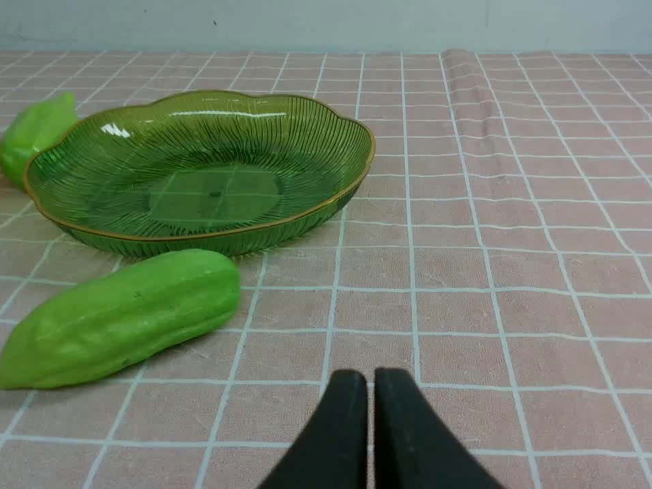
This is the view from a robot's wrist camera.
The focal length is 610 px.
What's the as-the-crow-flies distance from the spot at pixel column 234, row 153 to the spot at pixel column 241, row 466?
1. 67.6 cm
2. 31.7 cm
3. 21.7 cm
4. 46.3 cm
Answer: 2. 31.7 cm
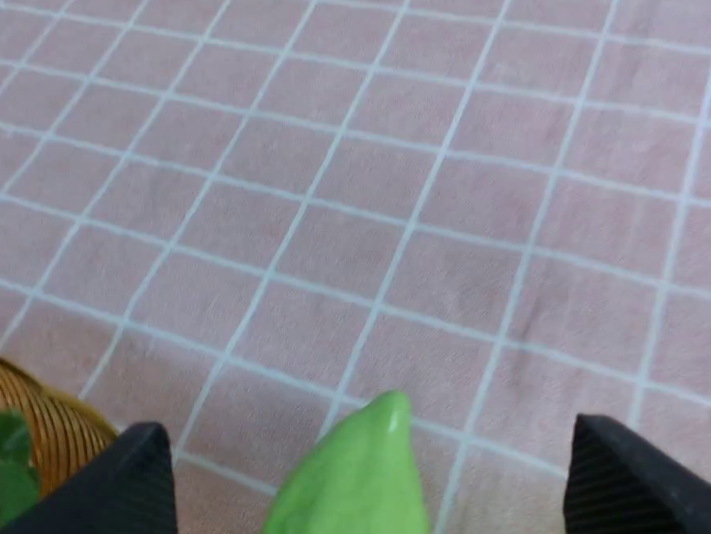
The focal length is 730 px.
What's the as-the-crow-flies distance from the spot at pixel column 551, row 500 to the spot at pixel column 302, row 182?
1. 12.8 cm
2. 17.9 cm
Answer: 2. 17.9 cm
